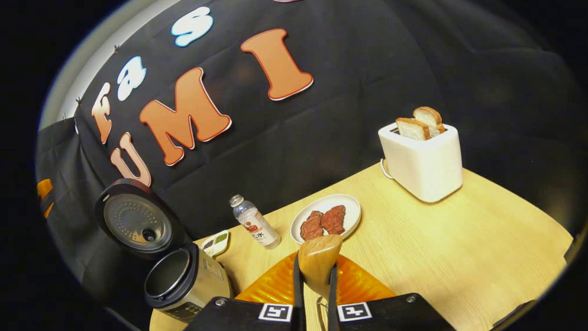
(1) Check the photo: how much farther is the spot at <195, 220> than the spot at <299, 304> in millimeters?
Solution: 709mm
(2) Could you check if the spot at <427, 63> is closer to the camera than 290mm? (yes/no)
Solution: no
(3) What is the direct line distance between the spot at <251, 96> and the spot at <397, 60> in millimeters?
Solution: 554mm
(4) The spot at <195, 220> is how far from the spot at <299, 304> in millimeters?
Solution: 880mm
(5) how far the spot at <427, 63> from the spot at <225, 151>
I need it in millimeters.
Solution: 878mm
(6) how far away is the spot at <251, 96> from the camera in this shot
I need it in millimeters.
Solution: 591mm
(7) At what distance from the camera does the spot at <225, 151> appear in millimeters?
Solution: 654mm
